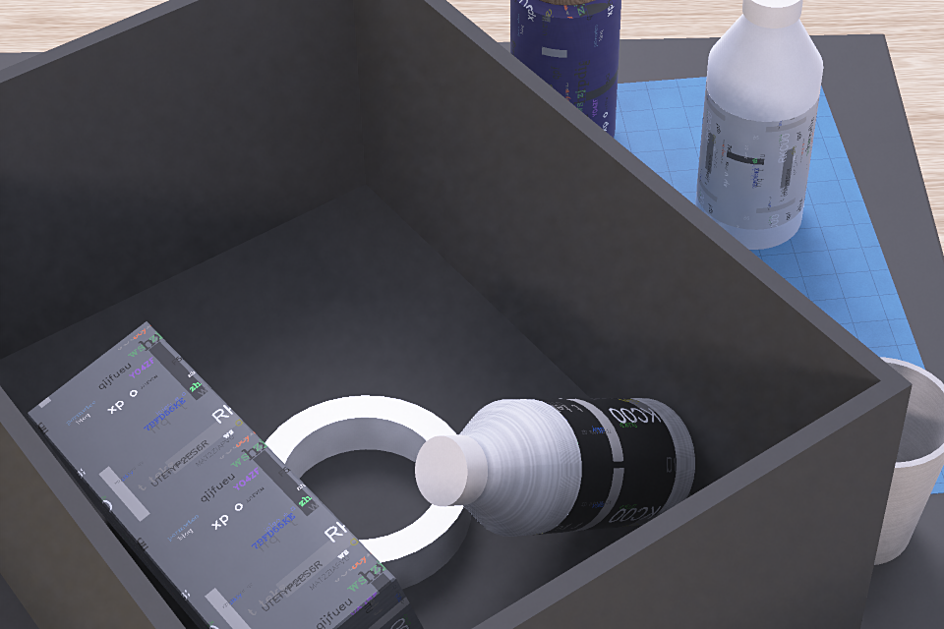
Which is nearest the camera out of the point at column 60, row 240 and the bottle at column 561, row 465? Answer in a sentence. Measured from the camera, the closer of the point at column 60, row 240 and the bottle at column 561, row 465 is the bottle at column 561, row 465.
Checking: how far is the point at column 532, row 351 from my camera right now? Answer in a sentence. Looking through the camera, the point at column 532, row 351 is about 103.1 cm away.
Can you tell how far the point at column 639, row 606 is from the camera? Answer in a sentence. Relative to the camera, the point at column 639, row 606 sits at a depth of 75.5 cm.
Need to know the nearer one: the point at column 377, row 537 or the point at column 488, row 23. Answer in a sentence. Between the point at column 377, row 537 and the point at column 488, row 23, the lens is nearest to the point at column 377, row 537.
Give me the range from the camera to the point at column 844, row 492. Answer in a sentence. By my estimate, the point at column 844, row 492 is 80.6 cm from the camera.
